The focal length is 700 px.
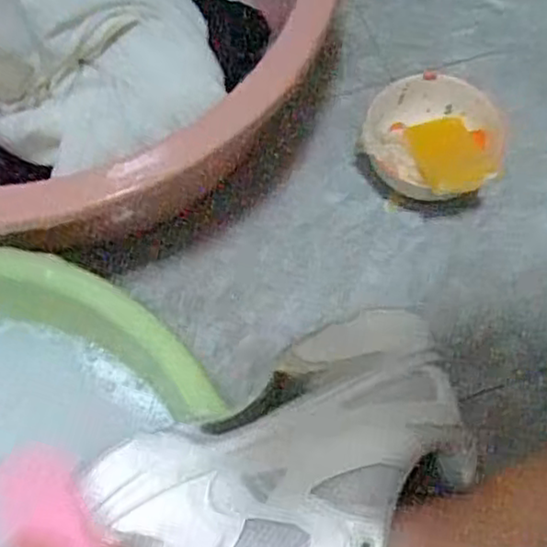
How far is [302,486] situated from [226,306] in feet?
0.897

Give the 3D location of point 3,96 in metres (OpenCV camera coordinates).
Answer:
(-0.201, -0.131, 0.534)

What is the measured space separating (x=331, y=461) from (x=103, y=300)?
18.8 centimetres

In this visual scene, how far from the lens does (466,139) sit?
1.975ft

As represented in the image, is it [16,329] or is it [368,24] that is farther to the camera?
[368,24]

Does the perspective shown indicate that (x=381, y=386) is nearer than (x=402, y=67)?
Yes

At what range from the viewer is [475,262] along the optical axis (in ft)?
1.886

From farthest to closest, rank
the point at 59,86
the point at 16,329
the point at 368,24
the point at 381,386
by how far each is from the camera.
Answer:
1. the point at 368,24
2. the point at 59,86
3. the point at 16,329
4. the point at 381,386

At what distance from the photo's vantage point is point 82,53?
0.529 m

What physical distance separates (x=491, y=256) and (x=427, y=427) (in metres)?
0.292

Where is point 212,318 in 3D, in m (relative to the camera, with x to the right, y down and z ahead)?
(-0.048, 0.036, 0.559)

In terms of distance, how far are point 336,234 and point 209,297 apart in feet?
0.393

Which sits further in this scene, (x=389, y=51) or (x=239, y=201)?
(x=389, y=51)

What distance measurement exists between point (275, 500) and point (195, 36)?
37.3cm

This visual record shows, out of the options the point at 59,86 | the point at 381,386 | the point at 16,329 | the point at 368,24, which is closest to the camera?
the point at 381,386

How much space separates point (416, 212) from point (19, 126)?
0.320 meters

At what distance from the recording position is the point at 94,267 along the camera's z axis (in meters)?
0.557

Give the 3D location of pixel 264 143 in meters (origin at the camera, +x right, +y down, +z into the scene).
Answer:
(-0.007, -0.111, 0.604)

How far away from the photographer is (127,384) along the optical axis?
456mm

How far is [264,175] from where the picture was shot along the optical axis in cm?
60.0

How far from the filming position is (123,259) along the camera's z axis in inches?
22.00

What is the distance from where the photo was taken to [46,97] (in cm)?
54.8

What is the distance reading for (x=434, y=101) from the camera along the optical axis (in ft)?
1.960
